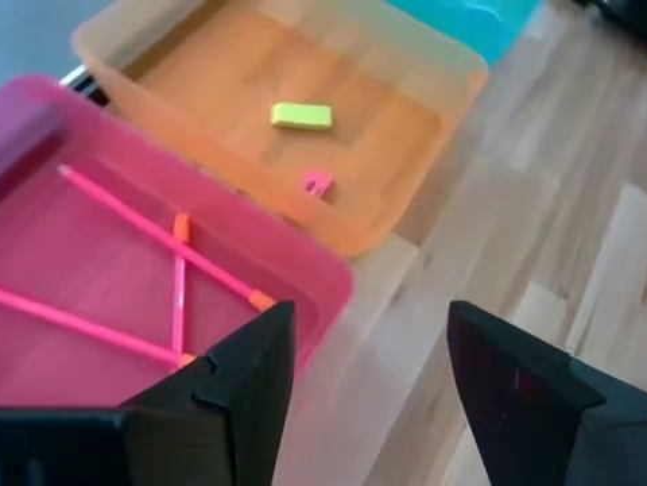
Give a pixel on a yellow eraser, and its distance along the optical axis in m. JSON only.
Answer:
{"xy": [301, 115], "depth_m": 0.364}

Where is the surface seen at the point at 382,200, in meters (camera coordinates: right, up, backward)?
(0.047, 0.034, -0.349)

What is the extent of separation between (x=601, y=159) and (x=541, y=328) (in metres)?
0.184

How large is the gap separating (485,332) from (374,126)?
0.314 meters

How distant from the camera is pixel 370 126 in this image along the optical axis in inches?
14.79

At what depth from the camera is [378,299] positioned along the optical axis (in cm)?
31.9

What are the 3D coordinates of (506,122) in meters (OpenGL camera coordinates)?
(0.169, 0.112, -0.398)

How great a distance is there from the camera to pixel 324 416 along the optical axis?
28.4 centimetres

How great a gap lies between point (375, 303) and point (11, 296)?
244mm

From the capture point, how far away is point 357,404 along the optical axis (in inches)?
11.38

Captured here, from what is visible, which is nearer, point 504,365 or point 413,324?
point 504,365

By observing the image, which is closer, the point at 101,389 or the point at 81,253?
the point at 101,389

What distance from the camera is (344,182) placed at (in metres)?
0.351

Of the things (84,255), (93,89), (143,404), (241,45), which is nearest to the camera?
(143,404)

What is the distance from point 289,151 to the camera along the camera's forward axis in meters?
0.356

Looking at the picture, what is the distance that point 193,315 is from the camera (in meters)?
0.300

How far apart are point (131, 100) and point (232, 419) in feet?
1.020

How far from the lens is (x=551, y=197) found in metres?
0.370
